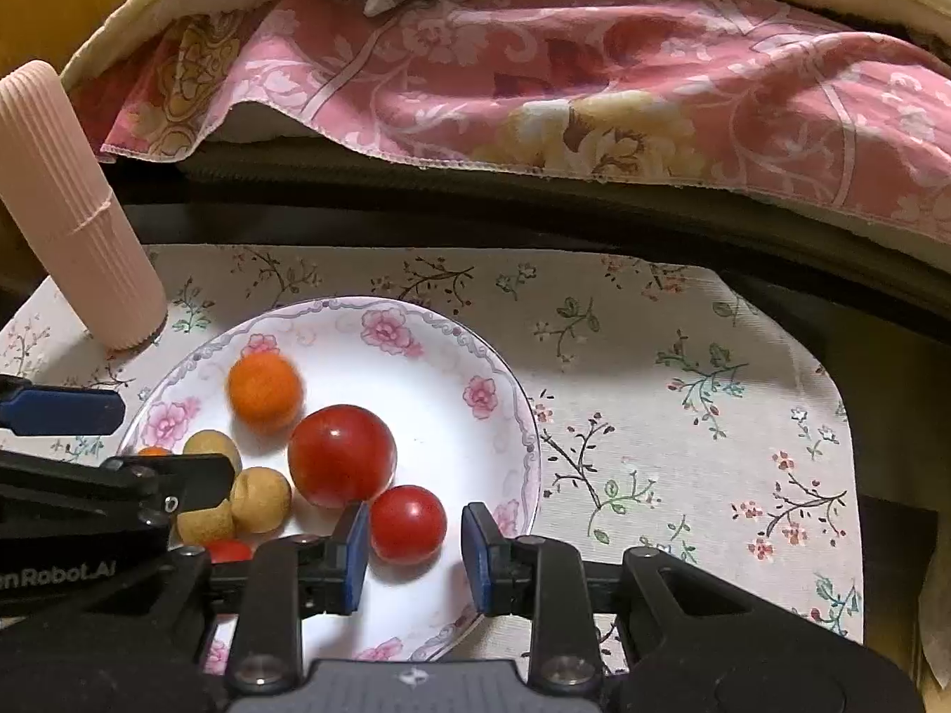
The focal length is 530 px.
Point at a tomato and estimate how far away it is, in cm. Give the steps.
Location: (339, 452)
Edge pixels: (290, 469), (393, 440)
Size in pixels = sqrt((393 - 290)^2 + (469 - 440)^2) = 107 px
Real size: about 4.1 cm
Distance from the camera = focal length * real size / size in pixels = 530 * 4.1 / 107 = 20.3 cm
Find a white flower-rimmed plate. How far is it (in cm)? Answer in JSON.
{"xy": [456, 410], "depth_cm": 22.4}
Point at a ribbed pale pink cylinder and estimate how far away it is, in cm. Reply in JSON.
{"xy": [31, 147], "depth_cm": 18.5}
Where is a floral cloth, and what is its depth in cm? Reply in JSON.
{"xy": [694, 433], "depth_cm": 21.1}
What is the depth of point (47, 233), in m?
0.222
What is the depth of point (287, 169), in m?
0.284
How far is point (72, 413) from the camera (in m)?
0.167
